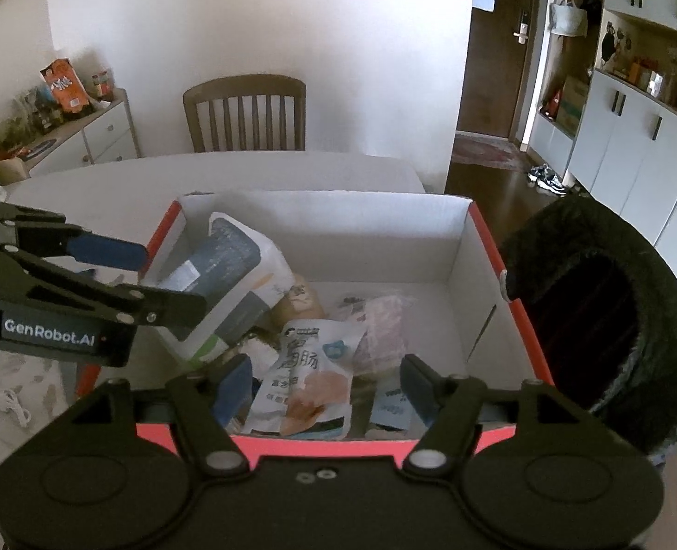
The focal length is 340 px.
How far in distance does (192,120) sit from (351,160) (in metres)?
0.834

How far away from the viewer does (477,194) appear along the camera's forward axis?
6.628 ft

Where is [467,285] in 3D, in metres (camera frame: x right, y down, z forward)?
(0.118, 0.009, 0.300)

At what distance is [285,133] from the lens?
45.72 inches

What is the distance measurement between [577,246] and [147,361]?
1.968 feet

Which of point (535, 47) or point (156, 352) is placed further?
point (535, 47)

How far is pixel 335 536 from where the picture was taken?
3.9 centimetres

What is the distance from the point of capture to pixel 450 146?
1.231 meters

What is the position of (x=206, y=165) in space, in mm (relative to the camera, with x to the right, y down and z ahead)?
(-238, -200, 574)

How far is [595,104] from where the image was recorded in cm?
154.3

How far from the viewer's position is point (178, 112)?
3.696 feet

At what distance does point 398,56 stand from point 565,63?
199.5cm

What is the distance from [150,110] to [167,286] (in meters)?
1.274

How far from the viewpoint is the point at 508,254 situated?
0.627 metres

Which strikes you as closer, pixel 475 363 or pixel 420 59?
pixel 475 363

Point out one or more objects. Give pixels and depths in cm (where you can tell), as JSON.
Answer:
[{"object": "pink packet", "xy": [381, 329], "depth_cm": 23.0}, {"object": "wooden chair", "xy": [247, 89], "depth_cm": 104.4}, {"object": "black fuzzy round seat", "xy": [613, 315], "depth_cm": 39.0}, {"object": "white cord", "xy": [10, 403]}]

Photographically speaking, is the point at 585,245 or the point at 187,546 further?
the point at 585,245

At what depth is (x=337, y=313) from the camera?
0.887ft
